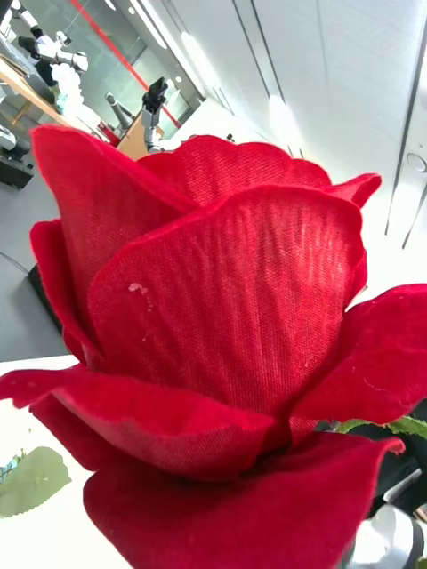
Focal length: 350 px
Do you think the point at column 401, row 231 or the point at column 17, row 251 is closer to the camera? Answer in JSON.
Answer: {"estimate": "point at column 17, row 251"}
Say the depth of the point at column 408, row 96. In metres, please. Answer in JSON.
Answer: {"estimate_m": 2.93}
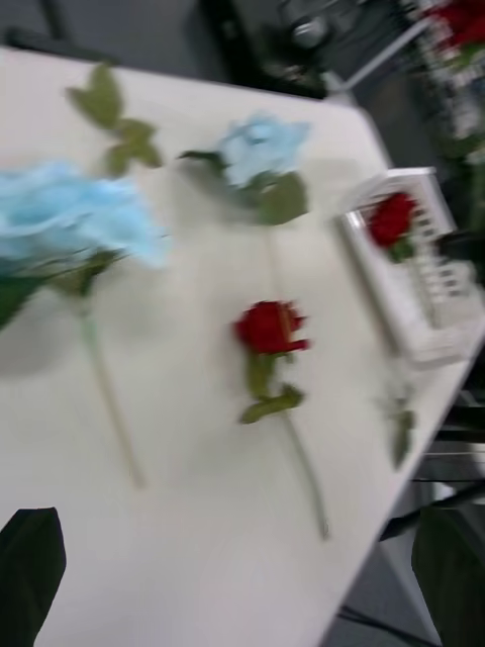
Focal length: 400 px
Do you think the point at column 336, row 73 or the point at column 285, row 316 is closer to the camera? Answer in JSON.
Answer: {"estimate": "point at column 285, row 316"}
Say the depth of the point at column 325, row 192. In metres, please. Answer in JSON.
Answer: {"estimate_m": 0.77}
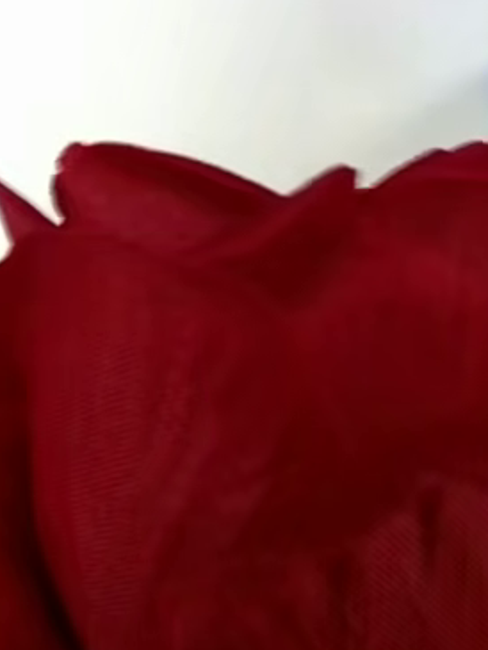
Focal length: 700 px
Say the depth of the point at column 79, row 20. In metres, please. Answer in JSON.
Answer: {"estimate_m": 0.26}
